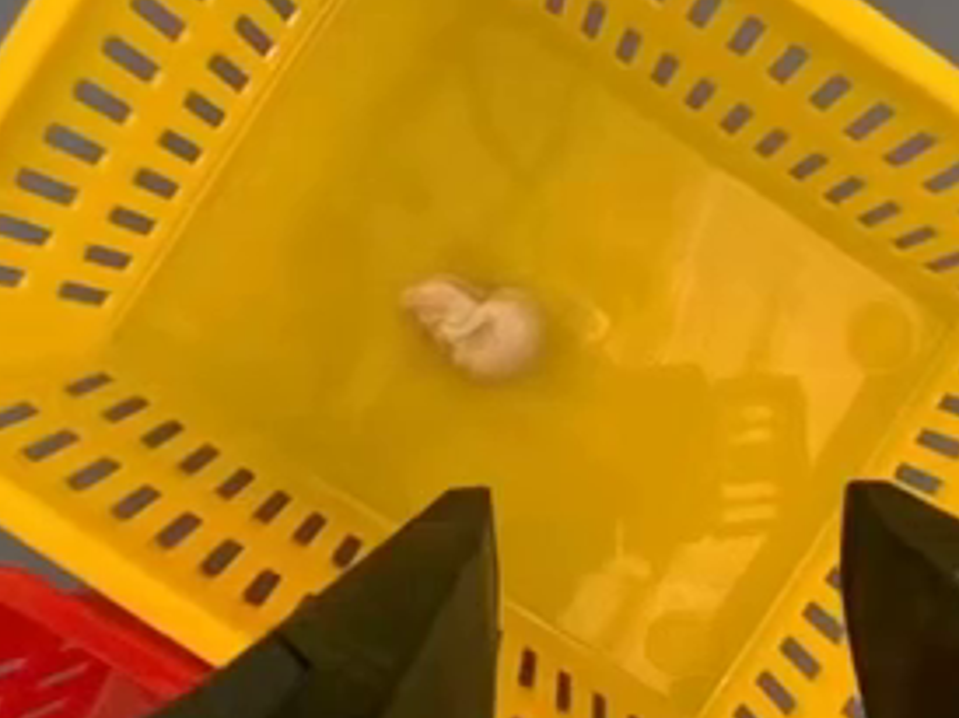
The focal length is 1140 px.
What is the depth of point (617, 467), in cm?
20.0
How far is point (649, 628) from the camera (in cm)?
20.1
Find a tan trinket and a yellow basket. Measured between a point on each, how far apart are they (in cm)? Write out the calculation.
Tan trinket: at (474, 327), depth ≈ 18.6 cm
Yellow basket: at (491, 260), depth ≈ 19.8 cm
Difference across the image ≈ 1.2 cm
Depth difference = 19.8 - 18.6 = 1.2 cm
Straight-line distance = sqrt(difference across the image^2 + depth difference^2) = sqrt(1.2^2 + 1.2^2) = 1.7 cm
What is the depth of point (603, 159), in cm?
19.9
